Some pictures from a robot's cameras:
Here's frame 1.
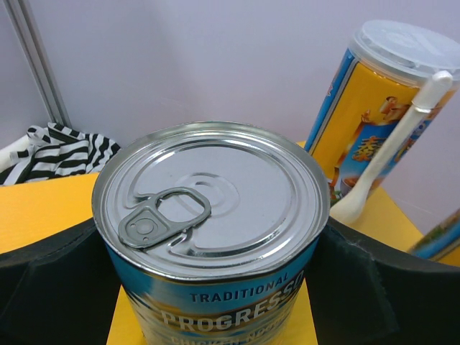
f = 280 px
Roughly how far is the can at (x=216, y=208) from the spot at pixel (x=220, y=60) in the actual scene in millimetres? roughly 382 millimetres
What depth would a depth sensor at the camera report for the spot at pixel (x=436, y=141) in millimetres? The camera is 356 millimetres from the spot at pixel (x=436, y=141).
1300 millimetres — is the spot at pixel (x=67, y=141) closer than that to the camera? yes
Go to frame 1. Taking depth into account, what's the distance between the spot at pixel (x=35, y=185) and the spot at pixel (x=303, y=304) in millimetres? That's roughly 228 millimetres.
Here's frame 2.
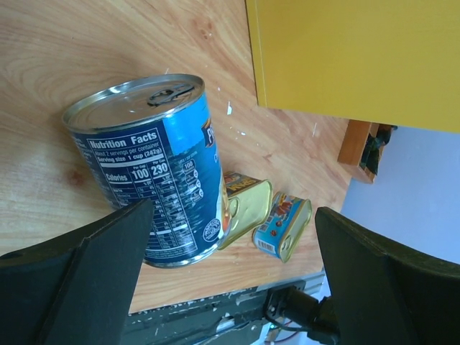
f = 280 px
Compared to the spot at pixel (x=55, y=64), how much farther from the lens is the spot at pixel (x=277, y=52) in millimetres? It's 125 millimetres farther away.
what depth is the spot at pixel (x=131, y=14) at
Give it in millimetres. Roughly 197 millimetres.
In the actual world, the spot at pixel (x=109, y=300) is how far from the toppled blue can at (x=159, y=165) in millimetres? About 71 millimetres apart.
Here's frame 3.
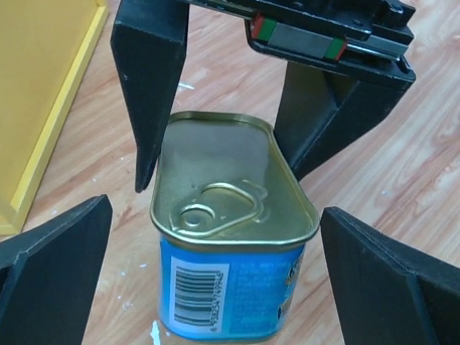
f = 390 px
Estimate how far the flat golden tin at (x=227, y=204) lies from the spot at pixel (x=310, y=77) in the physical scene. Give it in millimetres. Around 67 millimetres.
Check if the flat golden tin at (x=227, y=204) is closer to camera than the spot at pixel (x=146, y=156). yes
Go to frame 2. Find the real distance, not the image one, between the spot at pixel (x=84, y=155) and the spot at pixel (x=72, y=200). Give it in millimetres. roughly 60 millimetres
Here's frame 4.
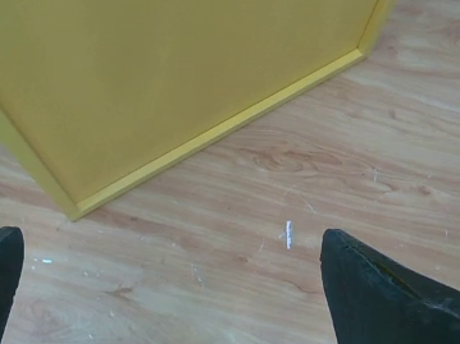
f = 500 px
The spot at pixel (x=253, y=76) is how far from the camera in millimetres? It's 435 millimetres away.
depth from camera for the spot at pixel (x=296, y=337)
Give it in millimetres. Depth: 423 millimetres.
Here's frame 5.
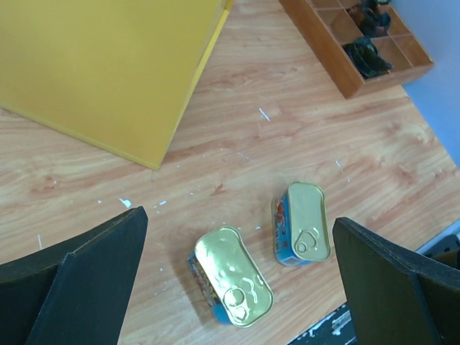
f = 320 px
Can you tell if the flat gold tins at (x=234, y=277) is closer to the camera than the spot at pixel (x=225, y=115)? yes
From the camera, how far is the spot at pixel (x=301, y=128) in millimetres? Depth: 524 millimetres.
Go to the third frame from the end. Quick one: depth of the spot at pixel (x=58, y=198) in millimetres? 311 millimetres.
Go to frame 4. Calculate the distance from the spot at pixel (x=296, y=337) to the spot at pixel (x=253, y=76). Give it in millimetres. ~226 millimetres
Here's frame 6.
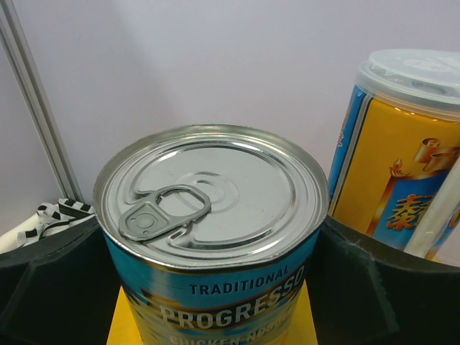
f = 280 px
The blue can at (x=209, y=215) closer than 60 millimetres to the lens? no
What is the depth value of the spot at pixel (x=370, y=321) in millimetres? 72 millimetres or so.
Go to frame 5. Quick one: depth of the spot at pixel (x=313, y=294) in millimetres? Estimated at 404 millimetres.
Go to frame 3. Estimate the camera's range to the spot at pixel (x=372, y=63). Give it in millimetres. Close to 130 millimetres.
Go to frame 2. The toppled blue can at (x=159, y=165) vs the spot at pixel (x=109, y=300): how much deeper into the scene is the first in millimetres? The toppled blue can at (x=159, y=165) sits 49 millimetres further back.
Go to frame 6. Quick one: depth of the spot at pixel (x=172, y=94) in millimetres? It's 428 millimetres away.
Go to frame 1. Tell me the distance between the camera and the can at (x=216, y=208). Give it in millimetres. Roughly 93 millimetres from the viewpoint.
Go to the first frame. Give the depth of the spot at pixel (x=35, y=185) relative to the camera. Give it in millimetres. Around 228 millimetres.
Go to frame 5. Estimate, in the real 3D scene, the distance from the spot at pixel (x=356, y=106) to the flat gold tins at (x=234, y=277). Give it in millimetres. About 426 millimetres, straight-line.
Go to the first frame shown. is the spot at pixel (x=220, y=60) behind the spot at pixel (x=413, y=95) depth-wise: yes
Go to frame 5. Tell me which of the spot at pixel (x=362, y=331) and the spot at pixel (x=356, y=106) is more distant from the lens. The spot at pixel (x=356, y=106), I'd say.
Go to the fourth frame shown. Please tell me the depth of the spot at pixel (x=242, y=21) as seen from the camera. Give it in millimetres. 355 millimetres, roughly.
